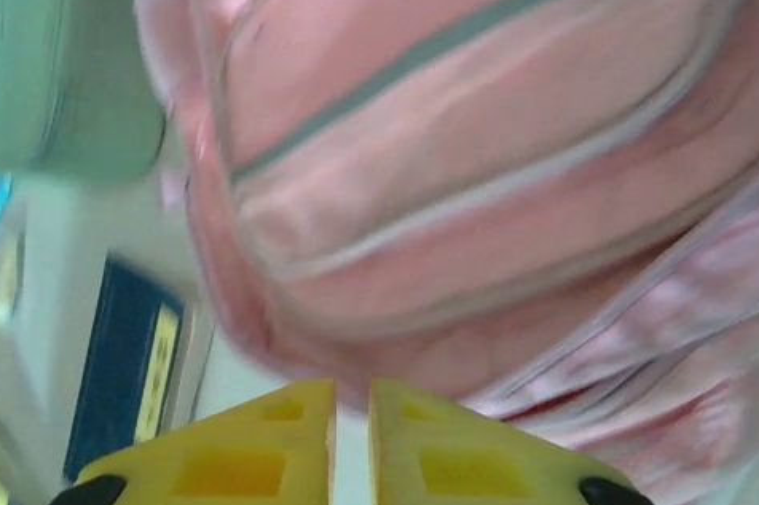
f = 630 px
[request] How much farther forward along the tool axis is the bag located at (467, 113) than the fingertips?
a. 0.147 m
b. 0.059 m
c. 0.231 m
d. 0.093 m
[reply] a
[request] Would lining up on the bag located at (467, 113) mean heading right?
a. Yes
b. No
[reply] a
